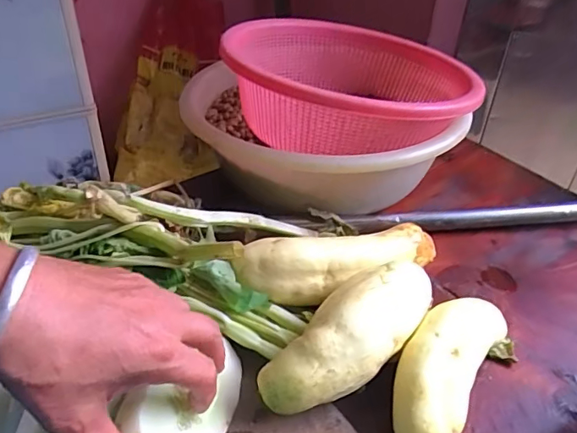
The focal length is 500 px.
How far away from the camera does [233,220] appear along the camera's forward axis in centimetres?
46.1

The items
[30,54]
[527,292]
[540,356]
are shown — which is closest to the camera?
[540,356]

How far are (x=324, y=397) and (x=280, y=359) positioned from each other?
1.50 inches

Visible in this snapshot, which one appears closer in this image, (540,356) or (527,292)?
(540,356)

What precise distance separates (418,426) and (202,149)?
1.083 metres

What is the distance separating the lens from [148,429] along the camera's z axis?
0.974 feet

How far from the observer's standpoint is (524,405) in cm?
38.3

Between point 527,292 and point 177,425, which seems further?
point 527,292

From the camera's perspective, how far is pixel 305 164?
45.9cm

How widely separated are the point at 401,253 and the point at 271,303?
123mm

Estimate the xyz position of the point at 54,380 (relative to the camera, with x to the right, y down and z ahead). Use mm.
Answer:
(-109, 77, 234)

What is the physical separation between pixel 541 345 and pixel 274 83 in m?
0.323

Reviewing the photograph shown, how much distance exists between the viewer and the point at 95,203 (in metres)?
0.337

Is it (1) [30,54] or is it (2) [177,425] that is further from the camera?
(1) [30,54]

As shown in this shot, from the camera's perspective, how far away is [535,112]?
0.870m

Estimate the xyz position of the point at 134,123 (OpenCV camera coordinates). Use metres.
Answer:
(-0.415, -0.249, 1.348)

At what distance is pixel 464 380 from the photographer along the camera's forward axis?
1.156ft

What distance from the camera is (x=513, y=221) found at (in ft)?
1.791

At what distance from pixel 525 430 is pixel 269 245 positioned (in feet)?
0.774

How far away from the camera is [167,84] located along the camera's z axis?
1351 mm

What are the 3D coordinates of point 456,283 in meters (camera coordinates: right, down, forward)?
(0.162, 0.065, 0.484)

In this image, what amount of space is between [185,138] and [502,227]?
946 millimetres

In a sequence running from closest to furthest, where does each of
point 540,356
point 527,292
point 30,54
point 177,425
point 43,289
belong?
point 43,289, point 177,425, point 540,356, point 527,292, point 30,54
